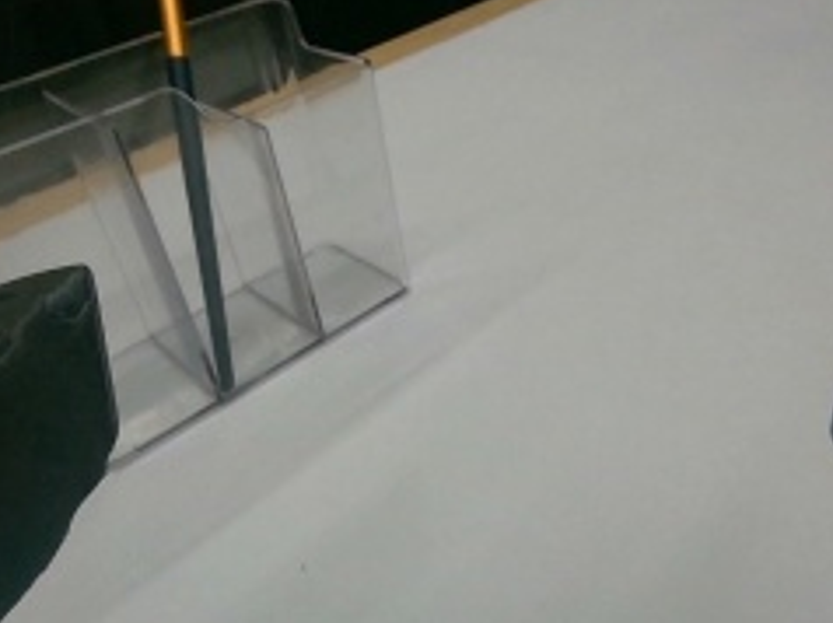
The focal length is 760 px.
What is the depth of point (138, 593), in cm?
19.4
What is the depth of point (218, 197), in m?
0.219
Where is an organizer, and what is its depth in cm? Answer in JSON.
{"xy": [47, 159], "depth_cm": 18.6}
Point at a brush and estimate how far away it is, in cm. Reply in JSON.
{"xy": [194, 169], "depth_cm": 21.1}
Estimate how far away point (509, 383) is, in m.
0.237
